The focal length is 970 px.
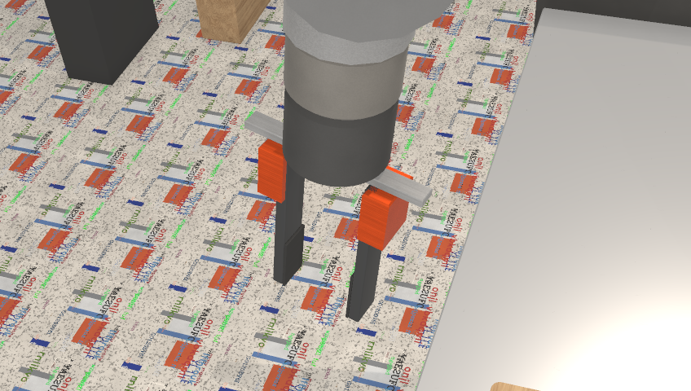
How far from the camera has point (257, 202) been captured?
94.87 inches

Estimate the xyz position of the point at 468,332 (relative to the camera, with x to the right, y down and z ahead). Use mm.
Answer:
(119, 134, 946)

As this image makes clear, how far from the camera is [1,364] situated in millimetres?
2091

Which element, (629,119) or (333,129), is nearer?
(333,129)

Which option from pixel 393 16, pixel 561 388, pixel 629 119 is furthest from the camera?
pixel 629 119

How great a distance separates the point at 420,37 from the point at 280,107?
1.660ft

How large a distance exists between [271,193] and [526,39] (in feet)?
7.71

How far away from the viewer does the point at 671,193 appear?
1.07 metres

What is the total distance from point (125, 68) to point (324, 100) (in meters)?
2.44

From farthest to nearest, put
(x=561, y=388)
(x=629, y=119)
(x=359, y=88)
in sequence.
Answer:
(x=629, y=119)
(x=561, y=388)
(x=359, y=88)

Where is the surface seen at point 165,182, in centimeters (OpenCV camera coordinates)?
(-46.1, -3.4, 248.2)

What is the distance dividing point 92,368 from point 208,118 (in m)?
0.84

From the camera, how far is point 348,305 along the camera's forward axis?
647 millimetres

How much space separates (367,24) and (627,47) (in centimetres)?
89.1

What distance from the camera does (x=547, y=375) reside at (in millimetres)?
905

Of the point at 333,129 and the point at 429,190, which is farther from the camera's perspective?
the point at 429,190

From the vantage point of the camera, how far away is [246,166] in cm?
250.8

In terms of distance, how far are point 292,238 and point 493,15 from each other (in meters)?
2.41

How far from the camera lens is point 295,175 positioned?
2.004 feet

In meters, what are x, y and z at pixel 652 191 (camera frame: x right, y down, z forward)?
(0.339, -0.005, 1.072)

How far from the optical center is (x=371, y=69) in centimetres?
49.9

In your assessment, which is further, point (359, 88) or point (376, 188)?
point (376, 188)

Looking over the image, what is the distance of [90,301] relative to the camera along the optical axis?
2.21 meters
